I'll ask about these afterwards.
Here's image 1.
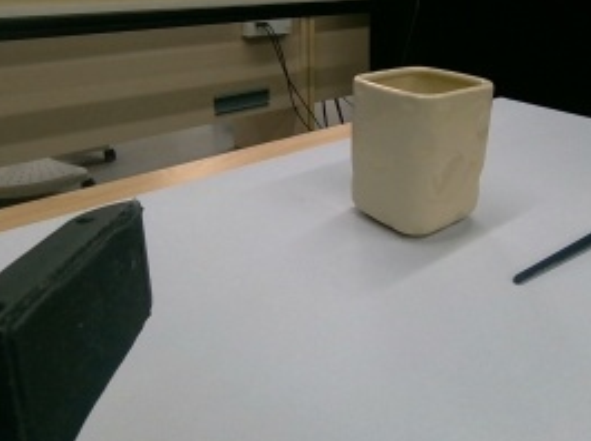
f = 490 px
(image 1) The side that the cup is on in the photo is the right.
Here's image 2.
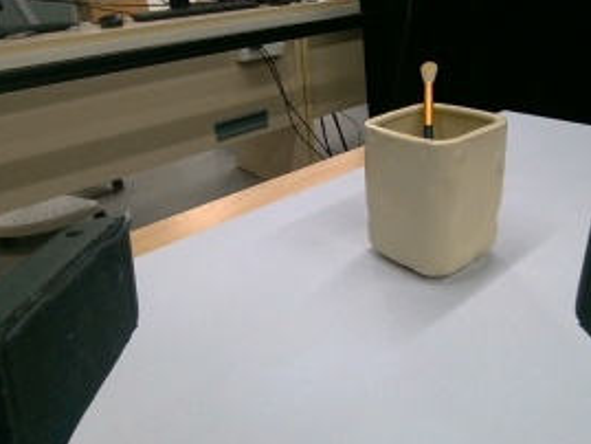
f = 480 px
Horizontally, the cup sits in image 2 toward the right.
